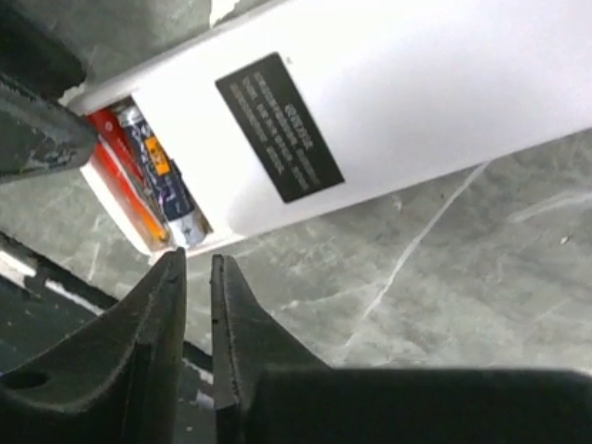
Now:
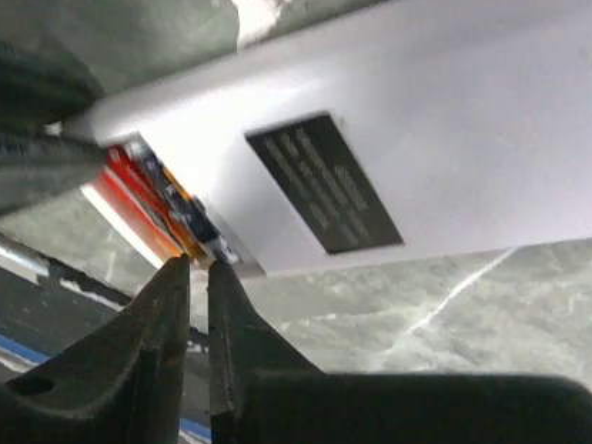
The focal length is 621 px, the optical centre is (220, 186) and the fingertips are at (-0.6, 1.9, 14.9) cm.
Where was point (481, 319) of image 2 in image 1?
[425, 295]
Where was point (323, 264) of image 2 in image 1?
[281, 215]
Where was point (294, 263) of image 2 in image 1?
[257, 217]
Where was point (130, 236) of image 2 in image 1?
[119, 216]
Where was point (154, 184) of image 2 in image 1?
[138, 156]
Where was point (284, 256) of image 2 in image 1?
[248, 210]
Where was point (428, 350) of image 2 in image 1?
[384, 338]
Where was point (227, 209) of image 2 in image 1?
[201, 163]
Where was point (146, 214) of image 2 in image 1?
[132, 188]
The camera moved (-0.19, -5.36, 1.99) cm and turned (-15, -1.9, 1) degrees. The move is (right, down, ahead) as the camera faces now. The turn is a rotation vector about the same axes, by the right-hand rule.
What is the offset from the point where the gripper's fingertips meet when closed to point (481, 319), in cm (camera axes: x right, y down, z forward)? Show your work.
Match in image 1: (425, 295)
Lens distortion: small
With the camera's turn undone = (425, 295) rotated by (15, 1.9, -1) degrees = (446, 128)
Shift in y = 128 - 319 = -191 px
Pixels from centre = 128 - 186 = -58 px
Depth = (focal length * move down - pixels from centre * move ahead) / shift = (621 * (-5.36) - (-58) * 1.99) / (-191) = (-3328.56 - (-115.42)) / (-191) = -3213.14 / (-191) = 16.8 cm
Right of the camera = (x - centre x) * depth / focal length = (481 - 220) * 16.8 / 621 = 7.1 cm
Down from the camera = (y - centre y) * depth / focal length = (319 - 186) * 16.8 / 621 = 3.6 cm
From the fingertips = (right, down, depth) - fingertips = (7.1, 3.6, 16.8) - (-0.6, 1.9, 14.9) = (7.7, 1.7, 1.9) cm
Between the fingers? no
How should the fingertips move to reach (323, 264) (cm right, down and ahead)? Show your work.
Match in image 1: (281, 215)
Lens distortion: small
With the camera's turn undone = (281, 215) rotated by (15, 1.9, -1) degrees = (303, 49)
Shift in y = 49 - 264 = -215 px
Pixels from centre = 49 - 186 = -137 px
Depth = (focal length * move down - pixels from centre * move ahead) / shift = (621 * (-5.36) - (-137) * 1.99) / (-215) = (-3328.56 - (-272.63)) / (-215) = -3055.93 / (-215) = 14.2 cm
Right of the camera = (x - centre x) * depth / focal length = (323 - 220) * 14.2 / 621 = 2.4 cm
Down from the camera = (y - centre y) * depth / focal length = (264 - 186) * 14.2 / 621 = 1.8 cm
From the fingertips = (right, down, depth) - fingertips = (2.4, 1.8, 14.2) - (-0.6, 1.9, 14.9) = (3.0, -0.1, -0.7) cm
Between the fingers? maybe
